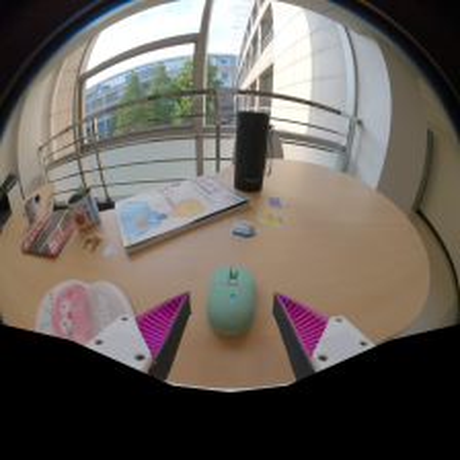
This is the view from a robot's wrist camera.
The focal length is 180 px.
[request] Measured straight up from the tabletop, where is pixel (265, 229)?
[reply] 0.0 centimeters
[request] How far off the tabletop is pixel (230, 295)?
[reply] 3.5 centimeters
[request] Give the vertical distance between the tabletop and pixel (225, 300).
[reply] 3.4 centimeters
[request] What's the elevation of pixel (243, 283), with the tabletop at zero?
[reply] 3.3 centimeters
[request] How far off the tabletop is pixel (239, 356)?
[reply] 0.0 centimeters
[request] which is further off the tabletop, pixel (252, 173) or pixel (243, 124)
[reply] pixel (243, 124)
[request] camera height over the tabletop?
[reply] 21.5 centimeters
